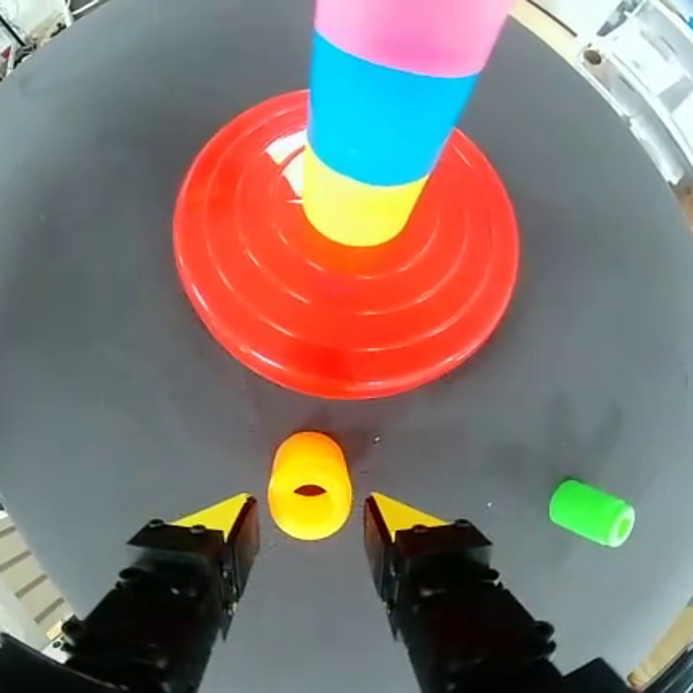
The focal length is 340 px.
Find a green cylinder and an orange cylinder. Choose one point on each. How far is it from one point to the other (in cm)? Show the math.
Green cylinder: at (589, 511), depth ≈ 12.8 cm
Orange cylinder: at (308, 487), depth ≈ 10.4 cm
Gap in the image plane ≈ 14.9 cm
Depth gap = 12.8 - 10.4 = 2.4 cm
Straight-line distance = sqrt(gap in the image plane^2 + depth gap^2) = sqrt(14.9^2 + 2.4^2) = 15.1 cm
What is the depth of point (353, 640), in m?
0.154
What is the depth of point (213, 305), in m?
0.132
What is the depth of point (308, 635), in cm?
15.3
